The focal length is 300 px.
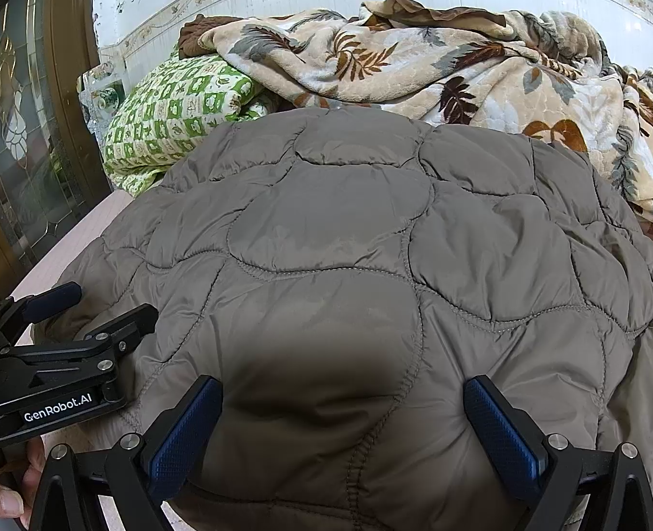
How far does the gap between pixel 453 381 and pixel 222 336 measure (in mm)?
93

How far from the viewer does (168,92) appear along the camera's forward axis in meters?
0.426

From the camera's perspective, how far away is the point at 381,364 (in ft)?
0.321

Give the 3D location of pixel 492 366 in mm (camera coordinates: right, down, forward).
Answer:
(66, 39, 99)

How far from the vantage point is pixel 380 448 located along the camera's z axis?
0.267 ft

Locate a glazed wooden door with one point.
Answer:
(15,120)

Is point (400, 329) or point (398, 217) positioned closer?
point (400, 329)

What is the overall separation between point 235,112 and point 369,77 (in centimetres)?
20.7

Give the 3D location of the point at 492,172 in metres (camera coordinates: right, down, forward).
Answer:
(0.112, -0.066, 0.173)

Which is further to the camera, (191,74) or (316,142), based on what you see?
(191,74)

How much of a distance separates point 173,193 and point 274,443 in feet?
0.859

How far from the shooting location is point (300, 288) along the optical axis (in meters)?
0.121

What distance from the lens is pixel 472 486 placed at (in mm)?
66

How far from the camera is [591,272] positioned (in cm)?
11.1

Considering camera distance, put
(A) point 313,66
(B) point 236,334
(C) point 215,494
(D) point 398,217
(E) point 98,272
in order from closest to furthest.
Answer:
(C) point 215,494 → (B) point 236,334 → (D) point 398,217 → (E) point 98,272 → (A) point 313,66

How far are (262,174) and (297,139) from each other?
0.158 feet

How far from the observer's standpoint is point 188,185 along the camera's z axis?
0.879ft

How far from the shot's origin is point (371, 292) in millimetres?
115
